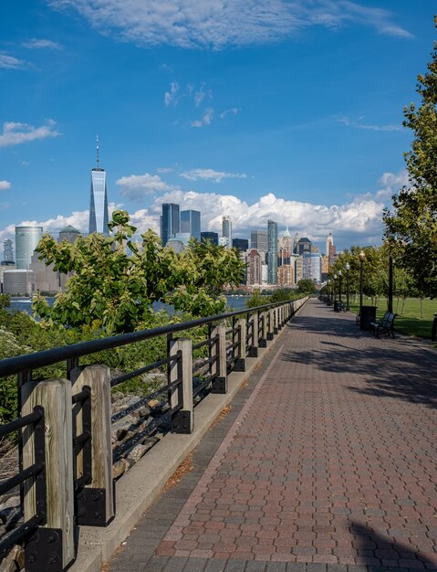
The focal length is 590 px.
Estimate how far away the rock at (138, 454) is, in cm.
598.0
